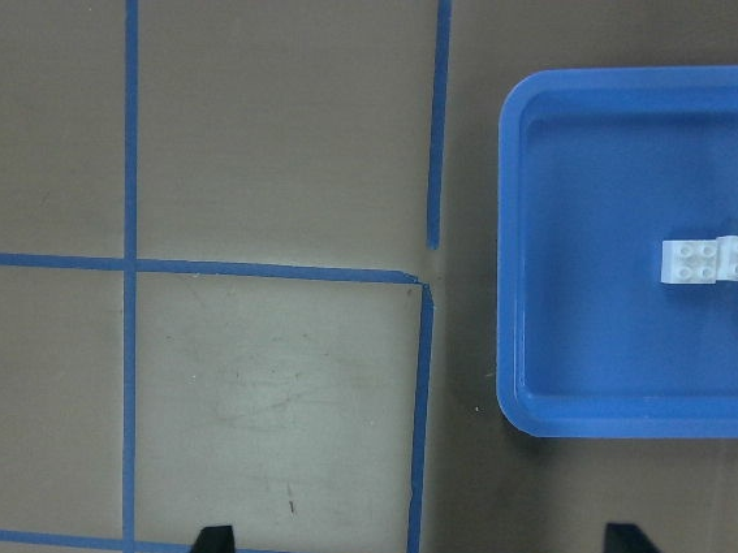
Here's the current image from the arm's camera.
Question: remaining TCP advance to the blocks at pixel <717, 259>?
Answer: 29.3 cm

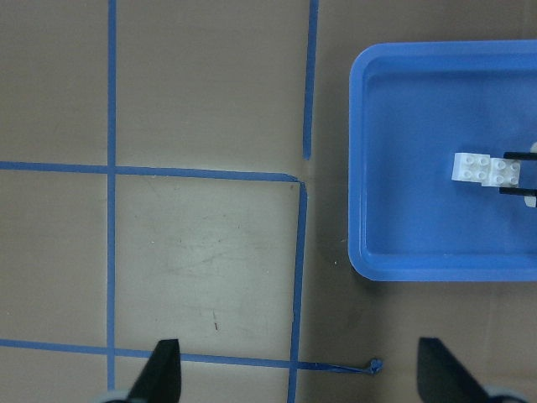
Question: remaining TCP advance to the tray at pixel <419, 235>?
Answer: 31.4 cm

